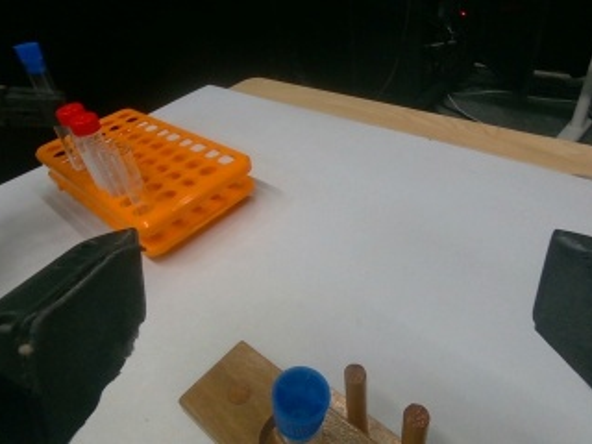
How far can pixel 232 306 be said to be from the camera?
0.983 feet

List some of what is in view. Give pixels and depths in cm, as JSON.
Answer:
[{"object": "wooden stand", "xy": [230, 396], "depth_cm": 15.4}]

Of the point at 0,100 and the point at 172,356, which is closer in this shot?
the point at 172,356

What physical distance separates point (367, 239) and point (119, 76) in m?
1.083

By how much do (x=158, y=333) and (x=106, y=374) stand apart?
23.1 centimetres

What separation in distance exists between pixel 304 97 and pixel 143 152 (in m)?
0.297

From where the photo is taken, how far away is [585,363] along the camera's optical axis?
0.242 feet

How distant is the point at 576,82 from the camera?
1850 mm

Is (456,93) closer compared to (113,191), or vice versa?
(113,191)

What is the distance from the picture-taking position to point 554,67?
6.138 ft

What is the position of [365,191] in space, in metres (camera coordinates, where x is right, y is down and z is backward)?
(0.067, -0.029, -0.387)

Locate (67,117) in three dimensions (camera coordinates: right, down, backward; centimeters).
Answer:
(-17.9, -8.2, -31.4)

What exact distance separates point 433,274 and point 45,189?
1.447 feet

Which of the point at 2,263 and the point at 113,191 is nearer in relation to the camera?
the point at 113,191

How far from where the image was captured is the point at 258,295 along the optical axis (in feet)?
1.000

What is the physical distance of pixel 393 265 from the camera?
309 millimetres

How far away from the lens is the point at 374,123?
529mm

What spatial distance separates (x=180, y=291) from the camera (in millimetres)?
319
